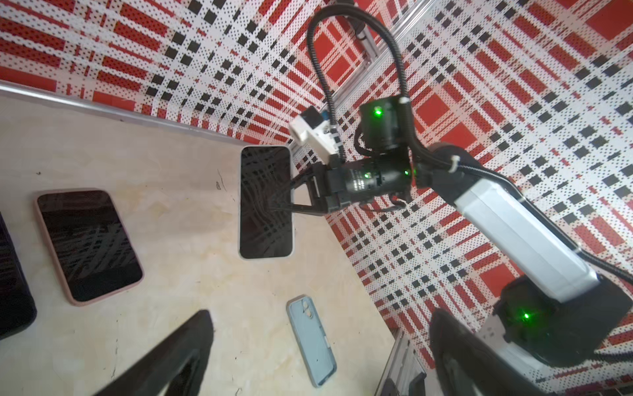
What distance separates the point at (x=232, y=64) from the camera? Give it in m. approx. 0.540 m
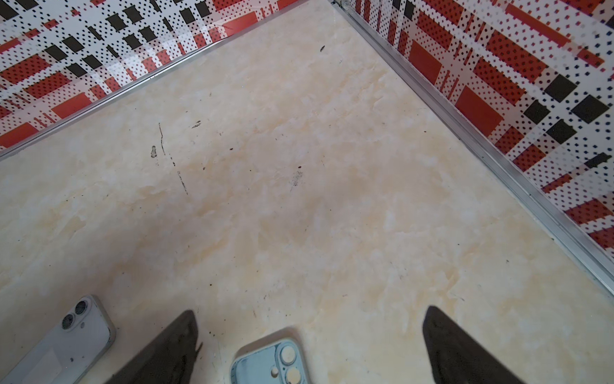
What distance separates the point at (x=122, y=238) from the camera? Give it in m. approx. 0.318 m
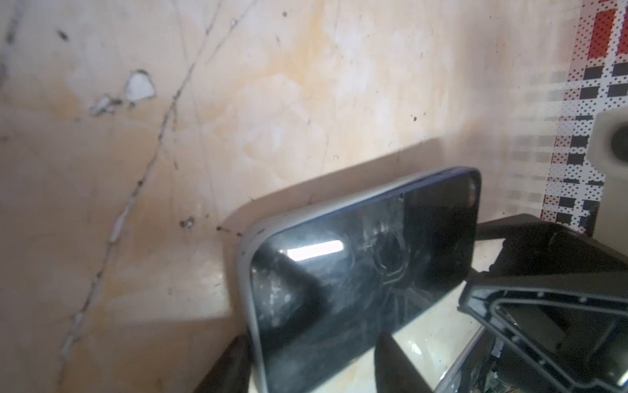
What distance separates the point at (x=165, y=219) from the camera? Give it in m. approx. 0.073 m
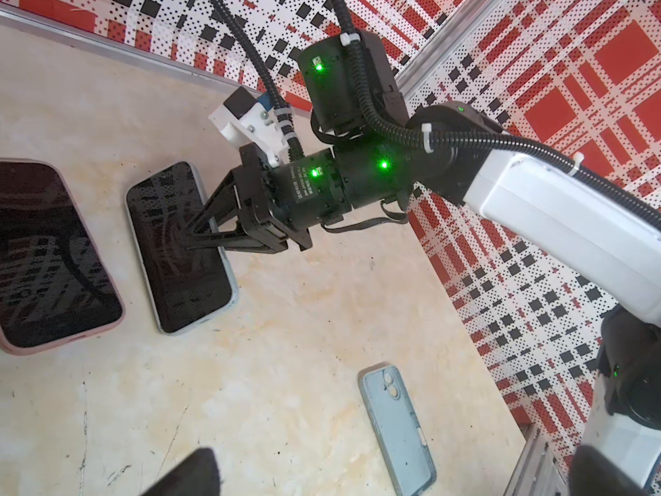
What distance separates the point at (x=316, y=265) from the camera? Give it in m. approx. 0.523 m
